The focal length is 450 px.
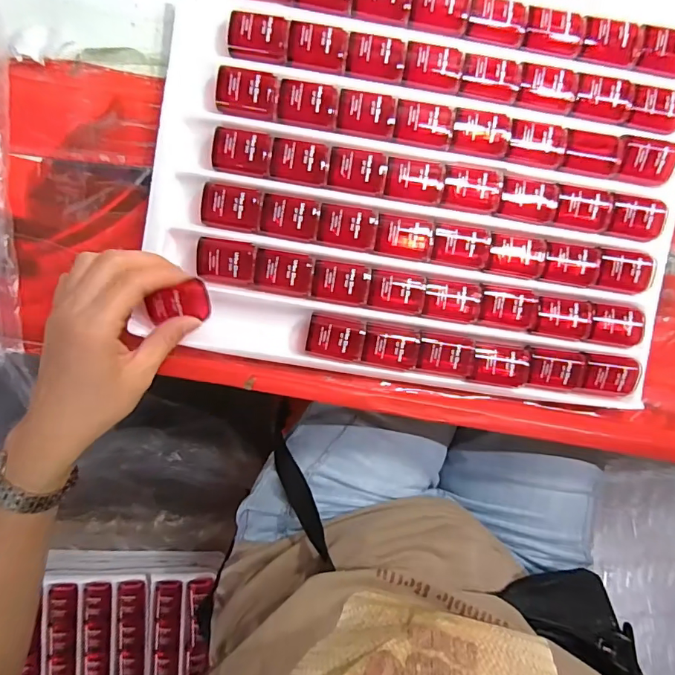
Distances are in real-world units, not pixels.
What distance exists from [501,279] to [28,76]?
0.384m

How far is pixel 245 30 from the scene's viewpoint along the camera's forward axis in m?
0.317

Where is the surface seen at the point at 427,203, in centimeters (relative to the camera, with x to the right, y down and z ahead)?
(6.7, -10.0, 33.5)

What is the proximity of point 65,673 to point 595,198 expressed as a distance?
2.700ft

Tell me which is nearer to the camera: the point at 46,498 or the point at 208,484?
the point at 46,498

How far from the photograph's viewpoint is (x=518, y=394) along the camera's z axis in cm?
34.8

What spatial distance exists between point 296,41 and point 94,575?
0.674m

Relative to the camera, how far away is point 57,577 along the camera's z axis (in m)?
0.596

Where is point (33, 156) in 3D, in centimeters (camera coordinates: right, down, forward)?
(-22.9, -13.7, 33.8)

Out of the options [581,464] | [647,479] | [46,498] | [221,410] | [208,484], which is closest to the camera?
[46,498]

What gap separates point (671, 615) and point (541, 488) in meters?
0.396

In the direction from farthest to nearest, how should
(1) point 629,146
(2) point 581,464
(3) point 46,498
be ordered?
(2) point 581,464 → (1) point 629,146 → (3) point 46,498

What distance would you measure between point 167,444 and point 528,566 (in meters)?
0.609

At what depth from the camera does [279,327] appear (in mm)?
348

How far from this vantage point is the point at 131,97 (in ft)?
1.121

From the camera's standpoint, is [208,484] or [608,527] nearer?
[608,527]

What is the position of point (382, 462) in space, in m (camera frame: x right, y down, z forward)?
(0.042, 0.116, 0.417)

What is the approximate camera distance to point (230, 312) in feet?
1.111

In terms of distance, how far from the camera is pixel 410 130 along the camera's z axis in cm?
32.8

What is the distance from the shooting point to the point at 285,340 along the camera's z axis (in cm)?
35.0

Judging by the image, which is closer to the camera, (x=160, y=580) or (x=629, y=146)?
(x=629, y=146)

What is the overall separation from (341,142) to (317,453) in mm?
272

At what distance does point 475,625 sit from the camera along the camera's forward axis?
281 millimetres
